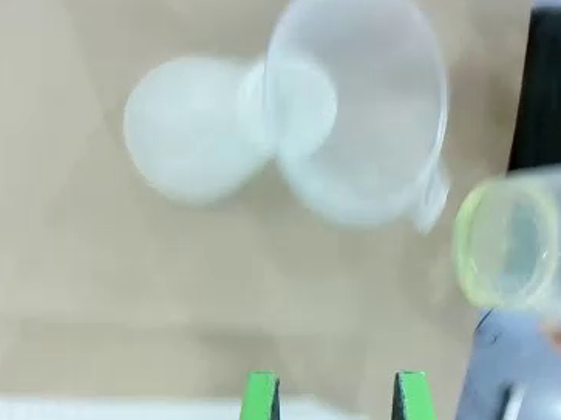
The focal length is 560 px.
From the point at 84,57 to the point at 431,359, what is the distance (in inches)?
15.99

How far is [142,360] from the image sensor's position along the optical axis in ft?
1.30

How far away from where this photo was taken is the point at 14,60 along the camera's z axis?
0.35 m

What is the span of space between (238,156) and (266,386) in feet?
0.96

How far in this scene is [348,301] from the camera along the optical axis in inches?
18.43

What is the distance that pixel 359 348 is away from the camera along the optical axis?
476 mm

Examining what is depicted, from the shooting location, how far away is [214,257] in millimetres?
416

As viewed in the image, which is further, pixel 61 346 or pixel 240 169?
pixel 240 169

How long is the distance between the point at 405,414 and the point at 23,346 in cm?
31.9

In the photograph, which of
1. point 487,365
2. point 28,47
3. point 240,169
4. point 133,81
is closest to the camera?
point 28,47

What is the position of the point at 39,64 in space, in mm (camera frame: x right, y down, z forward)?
(-167, -103, 354)

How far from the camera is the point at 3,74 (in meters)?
0.34

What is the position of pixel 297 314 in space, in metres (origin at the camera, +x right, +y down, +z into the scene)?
(0.014, 0.085, 0.449)

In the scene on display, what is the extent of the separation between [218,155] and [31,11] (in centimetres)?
17.5

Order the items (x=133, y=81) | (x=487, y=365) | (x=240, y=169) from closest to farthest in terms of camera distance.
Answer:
(x=133, y=81), (x=240, y=169), (x=487, y=365)

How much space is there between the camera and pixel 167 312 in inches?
15.84

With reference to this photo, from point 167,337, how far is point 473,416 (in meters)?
1.68

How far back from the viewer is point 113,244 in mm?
383

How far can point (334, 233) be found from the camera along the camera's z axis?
458 mm

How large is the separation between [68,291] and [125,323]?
48 mm

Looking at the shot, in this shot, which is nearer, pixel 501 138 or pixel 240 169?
pixel 240 169

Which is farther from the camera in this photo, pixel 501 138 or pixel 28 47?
pixel 501 138

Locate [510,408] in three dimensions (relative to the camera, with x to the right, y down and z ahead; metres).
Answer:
(0.830, 0.708, 1.806)
